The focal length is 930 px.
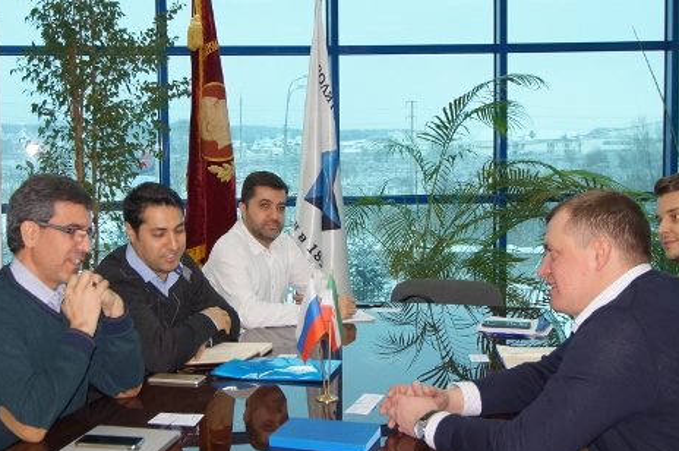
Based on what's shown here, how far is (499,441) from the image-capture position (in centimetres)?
189

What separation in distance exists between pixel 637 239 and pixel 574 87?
17.4ft

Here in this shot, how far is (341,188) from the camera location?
6.68 metres

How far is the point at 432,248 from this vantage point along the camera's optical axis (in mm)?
6452

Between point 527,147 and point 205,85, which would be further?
point 527,147

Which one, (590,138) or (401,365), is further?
(590,138)

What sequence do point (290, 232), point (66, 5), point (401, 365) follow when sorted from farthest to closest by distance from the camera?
point (290, 232) > point (66, 5) > point (401, 365)

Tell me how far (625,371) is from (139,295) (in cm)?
173

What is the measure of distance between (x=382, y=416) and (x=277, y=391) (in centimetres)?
34

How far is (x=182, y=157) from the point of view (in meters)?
6.90

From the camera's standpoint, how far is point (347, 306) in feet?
12.8

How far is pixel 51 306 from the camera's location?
7.67ft

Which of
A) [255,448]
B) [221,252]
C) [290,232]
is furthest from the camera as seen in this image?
[290,232]

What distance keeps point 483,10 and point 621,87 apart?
1196 millimetres

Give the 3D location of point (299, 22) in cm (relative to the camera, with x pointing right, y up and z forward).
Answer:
(-30, 152, 697)

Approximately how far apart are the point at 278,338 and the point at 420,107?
13.3 ft

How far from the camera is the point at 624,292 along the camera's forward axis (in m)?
2.02

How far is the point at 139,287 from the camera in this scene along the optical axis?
3119 mm

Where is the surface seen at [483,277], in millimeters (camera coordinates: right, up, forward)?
(980, -356, 6430)

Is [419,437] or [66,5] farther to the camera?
[66,5]

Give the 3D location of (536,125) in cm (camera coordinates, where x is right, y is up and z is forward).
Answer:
(149, 76, 717)

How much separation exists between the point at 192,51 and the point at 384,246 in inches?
75.4

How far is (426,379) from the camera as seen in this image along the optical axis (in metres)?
2.77
